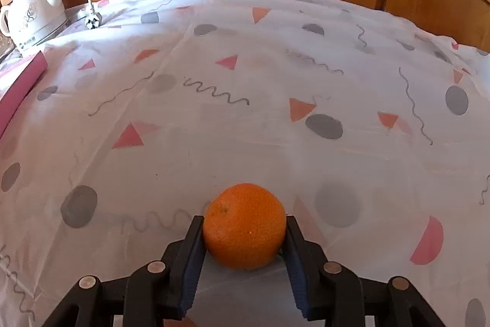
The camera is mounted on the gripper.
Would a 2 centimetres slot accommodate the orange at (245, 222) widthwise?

No

